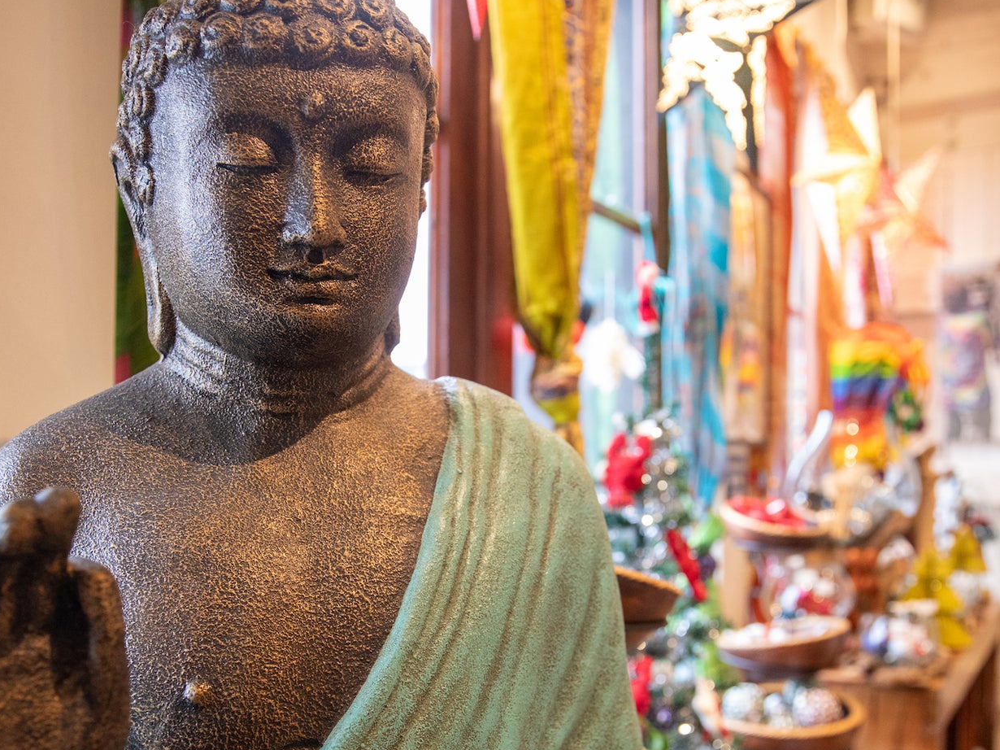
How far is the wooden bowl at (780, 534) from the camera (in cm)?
261.3
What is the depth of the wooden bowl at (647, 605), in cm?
121.8
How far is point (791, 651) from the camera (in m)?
2.37
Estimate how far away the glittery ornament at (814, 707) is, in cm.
246.3
